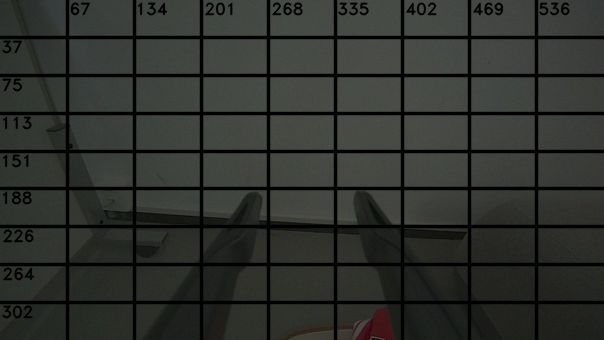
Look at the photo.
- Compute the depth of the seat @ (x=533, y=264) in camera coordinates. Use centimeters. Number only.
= 42.5
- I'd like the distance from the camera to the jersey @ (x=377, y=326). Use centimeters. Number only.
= 40.0
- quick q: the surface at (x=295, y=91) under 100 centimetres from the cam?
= yes
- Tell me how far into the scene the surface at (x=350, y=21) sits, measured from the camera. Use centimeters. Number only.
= 52.5
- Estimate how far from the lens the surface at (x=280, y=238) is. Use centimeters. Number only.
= 79.8
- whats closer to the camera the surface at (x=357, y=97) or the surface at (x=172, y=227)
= surface at (x=357, y=97)
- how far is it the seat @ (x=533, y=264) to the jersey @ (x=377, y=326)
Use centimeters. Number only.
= 33.0
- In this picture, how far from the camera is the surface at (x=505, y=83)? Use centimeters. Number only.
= 59.7
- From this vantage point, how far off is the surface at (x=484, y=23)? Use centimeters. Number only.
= 52.8
